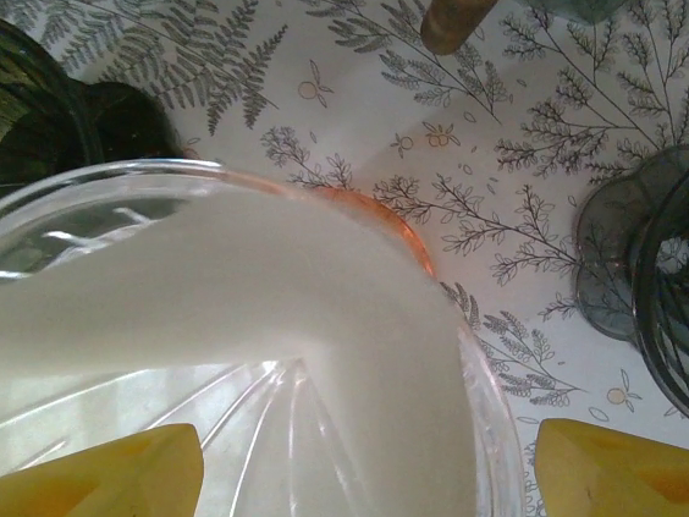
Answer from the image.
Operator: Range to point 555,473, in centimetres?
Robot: 8.4 cm
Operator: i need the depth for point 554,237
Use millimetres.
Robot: 219 mm
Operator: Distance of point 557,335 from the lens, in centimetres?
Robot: 22.5 cm
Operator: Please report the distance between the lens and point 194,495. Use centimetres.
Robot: 9.3 cm
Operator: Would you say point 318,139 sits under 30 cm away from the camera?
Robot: Yes
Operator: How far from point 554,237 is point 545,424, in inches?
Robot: 5.8 in
